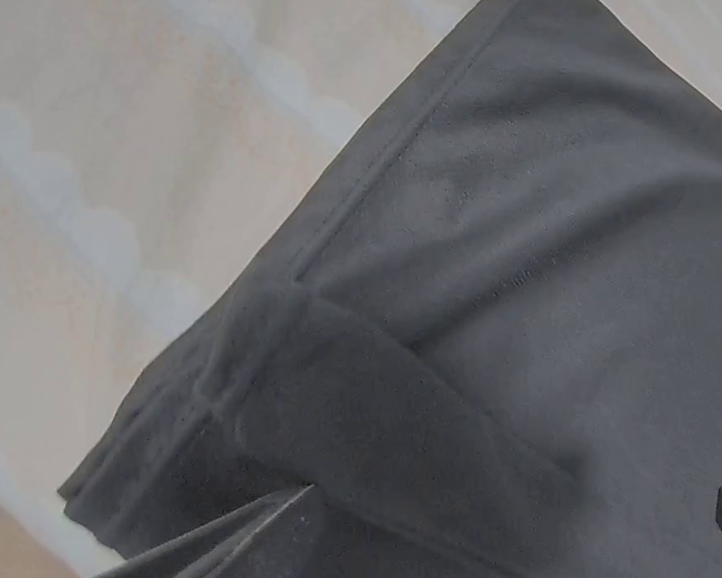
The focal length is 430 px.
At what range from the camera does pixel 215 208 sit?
132 mm

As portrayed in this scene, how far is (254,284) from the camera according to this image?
0.413 ft

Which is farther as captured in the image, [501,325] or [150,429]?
[501,325]

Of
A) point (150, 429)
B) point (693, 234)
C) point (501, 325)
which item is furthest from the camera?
point (693, 234)

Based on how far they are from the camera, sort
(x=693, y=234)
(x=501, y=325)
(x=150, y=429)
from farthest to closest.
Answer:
(x=693, y=234) > (x=501, y=325) > (x=150, y=429)

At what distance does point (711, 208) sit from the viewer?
0.546ft

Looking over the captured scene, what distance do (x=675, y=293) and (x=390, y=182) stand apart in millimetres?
131

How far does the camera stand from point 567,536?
0.120 m

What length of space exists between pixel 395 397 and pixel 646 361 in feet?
0.339

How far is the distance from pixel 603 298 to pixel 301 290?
0.356 ft

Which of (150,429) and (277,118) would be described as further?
(277,118)

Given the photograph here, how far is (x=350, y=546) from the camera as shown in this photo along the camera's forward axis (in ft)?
0.376

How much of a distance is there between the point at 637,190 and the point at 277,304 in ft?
0.503

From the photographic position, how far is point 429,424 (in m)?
0.122

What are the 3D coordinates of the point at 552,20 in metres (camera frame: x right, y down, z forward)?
(0.082, -0.131, 0.171)

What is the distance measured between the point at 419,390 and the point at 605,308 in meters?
0.080

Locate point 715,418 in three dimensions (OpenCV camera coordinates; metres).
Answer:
(0.152, 0.061, 0.142)

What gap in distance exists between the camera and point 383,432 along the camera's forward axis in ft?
0.394

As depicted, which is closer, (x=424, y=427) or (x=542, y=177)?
(x=424, y=427)

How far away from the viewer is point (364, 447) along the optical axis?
11.8cm

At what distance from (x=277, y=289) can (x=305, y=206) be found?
0.029m

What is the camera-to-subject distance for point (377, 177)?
0.139 m

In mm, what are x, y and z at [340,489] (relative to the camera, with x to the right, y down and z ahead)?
(-8, 54, 116)
